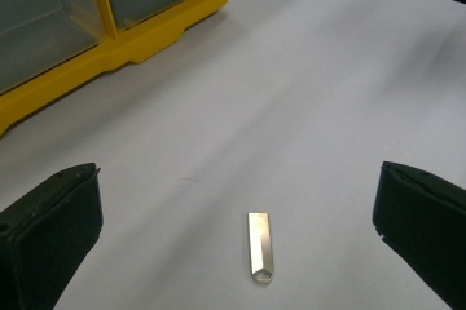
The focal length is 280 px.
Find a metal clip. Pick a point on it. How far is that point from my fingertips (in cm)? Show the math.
Where the fingertips would meet: at (231, 173), depth ~ 11.4 cm
Metal clip: at (260, 247), depth ~ 15.5 cm
Ahead = object depth - fingertip depth = 15.5 - 11.4 = 4.1 cm
Right of the fingertips ~ 2.0 cm
Down from the fingertips ~ 4.3 cm
Total distance = sqrt(ahead**2 + right**2 + down**2) = sqrt(4.1**2 + 2.0**2 + 4.3**2) = 6.3 cm
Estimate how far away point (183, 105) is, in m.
0.217
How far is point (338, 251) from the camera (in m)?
0.157
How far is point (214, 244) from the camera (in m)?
0.157
